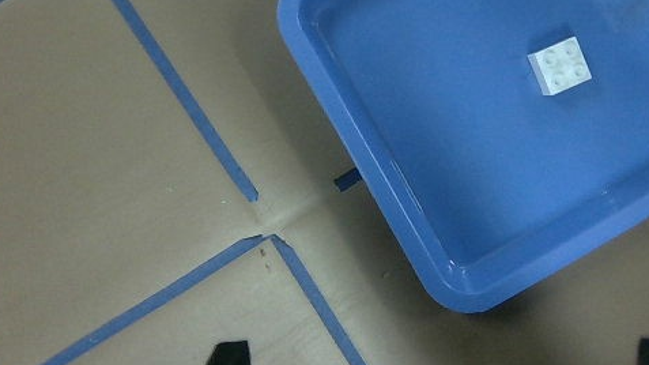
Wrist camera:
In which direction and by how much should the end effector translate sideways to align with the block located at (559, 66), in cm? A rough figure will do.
10 cm to the right
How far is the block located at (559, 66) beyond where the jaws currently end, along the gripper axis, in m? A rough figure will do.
0.29 m
